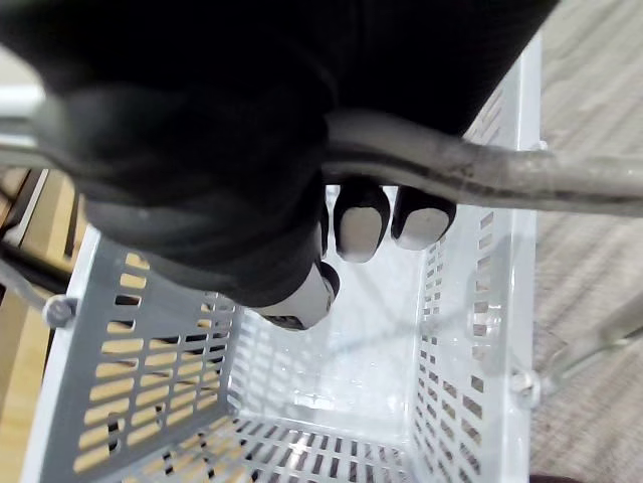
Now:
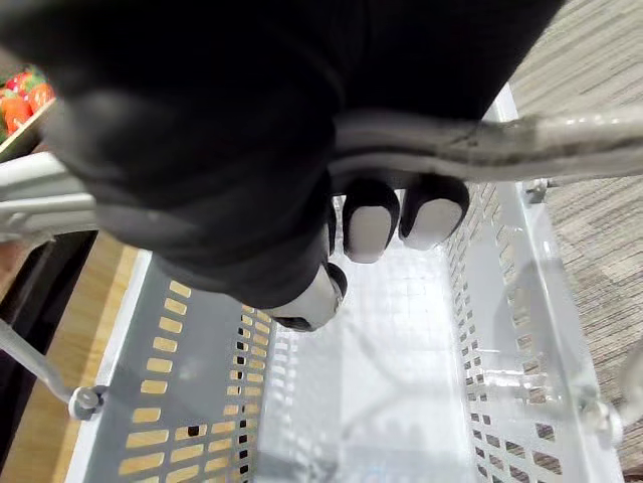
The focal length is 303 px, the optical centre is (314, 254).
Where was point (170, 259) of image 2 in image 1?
on the gripper
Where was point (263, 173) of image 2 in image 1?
on the gripper
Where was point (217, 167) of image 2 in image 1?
on the gripper
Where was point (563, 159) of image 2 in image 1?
on the gripper
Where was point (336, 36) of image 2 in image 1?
on the gripper
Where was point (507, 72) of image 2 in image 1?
on the gripper
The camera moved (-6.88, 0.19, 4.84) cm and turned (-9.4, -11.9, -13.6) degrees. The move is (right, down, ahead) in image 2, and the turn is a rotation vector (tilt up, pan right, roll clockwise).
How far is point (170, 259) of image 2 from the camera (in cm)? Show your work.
In image 1: it moves with the camera, so can't triangulate
Estimated depth ≈ 6.4 cm
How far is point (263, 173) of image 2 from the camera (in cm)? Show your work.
In image 1: it moves with the camera, so can't triangulate
Estimated depth ≈ 5.1 cm
